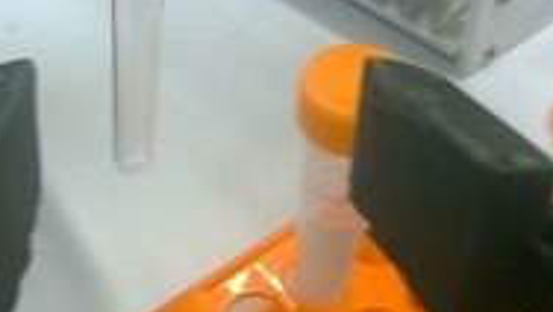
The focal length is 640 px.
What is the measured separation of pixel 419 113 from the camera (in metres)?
0.086

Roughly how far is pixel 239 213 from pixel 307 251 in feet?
0.352

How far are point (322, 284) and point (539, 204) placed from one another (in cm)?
10.2

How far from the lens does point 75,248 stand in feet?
0.843

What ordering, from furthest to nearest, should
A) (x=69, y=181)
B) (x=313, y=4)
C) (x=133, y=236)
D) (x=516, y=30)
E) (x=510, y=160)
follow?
(x=313, y=4)
(x=516, y=30)
(x=69, y=181)
(x=133, y=236)
(x=510, y=160)

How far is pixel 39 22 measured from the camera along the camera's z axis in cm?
37.1

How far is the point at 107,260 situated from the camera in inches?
9.93

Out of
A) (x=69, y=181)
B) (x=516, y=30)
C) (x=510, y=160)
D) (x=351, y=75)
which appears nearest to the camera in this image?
(x=510, y=160)

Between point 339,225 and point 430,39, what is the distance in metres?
0.203

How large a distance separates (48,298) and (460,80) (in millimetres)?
212

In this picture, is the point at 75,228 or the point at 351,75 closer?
the point at 351,75

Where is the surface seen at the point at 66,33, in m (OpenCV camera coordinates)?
(-0.124, -0.072, 0.360)

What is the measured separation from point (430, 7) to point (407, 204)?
0.250 meters

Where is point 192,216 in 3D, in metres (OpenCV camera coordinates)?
(-0.036, 0.025, 0.268)

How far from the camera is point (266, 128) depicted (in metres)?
0.303

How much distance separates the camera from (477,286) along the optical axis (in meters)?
0.080

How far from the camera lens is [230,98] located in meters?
0.319

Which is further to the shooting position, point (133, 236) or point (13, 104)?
point (133, 236)

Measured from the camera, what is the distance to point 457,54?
32.0 centimetres

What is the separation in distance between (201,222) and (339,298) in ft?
0.317

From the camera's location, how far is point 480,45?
314 mm

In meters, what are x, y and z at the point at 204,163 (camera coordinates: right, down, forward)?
(-0.033, 0.003, 0.289)

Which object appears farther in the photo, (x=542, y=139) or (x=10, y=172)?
(x=542, y=139)
